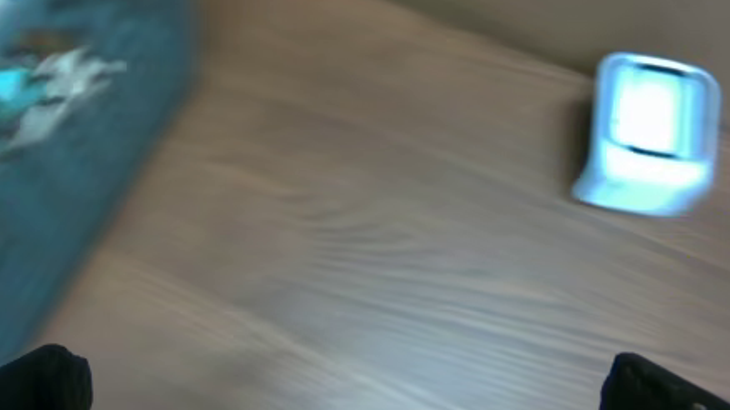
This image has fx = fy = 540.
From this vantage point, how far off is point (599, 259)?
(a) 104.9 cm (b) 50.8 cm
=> (b)
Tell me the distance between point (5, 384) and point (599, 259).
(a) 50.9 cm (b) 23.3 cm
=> (a)
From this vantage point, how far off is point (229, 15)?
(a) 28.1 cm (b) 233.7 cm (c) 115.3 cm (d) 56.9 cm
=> (d)
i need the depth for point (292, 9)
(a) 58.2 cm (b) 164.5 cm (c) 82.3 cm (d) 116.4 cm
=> (a)
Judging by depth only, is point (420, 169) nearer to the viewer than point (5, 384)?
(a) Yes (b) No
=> (b)
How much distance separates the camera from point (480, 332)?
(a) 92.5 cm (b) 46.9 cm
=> (b)
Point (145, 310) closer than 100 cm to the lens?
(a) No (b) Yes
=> (b)
